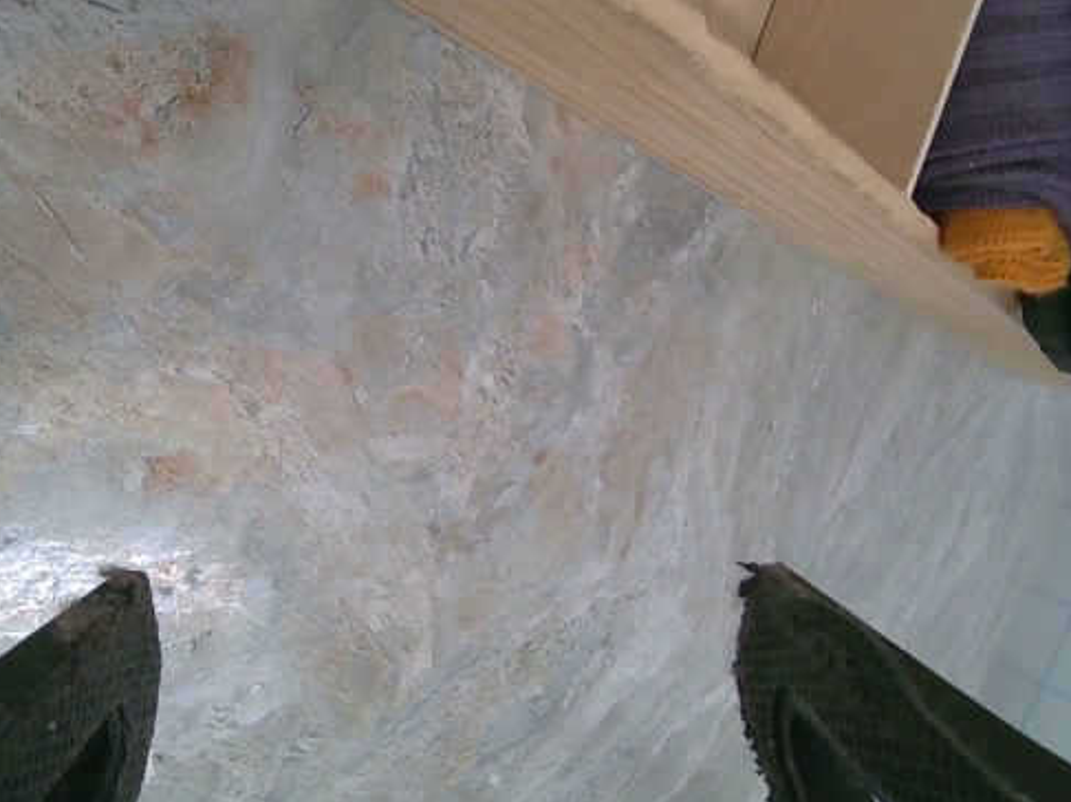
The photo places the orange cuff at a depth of 19.0 cm.
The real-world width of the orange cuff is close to 1.8 cm.
